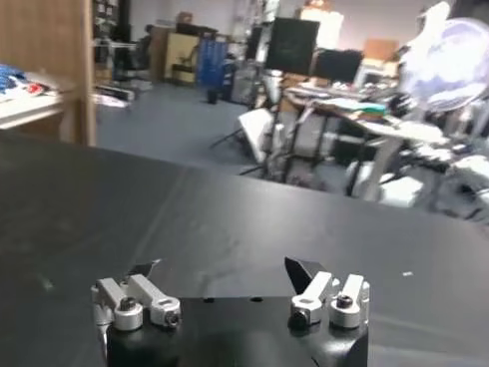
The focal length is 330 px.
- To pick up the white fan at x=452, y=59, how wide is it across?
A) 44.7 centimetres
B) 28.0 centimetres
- B
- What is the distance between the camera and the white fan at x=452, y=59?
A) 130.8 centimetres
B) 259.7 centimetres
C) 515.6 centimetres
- A
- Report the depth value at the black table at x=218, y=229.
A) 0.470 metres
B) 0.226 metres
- A
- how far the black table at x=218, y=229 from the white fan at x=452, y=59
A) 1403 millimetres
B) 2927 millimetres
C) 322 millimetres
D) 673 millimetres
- A
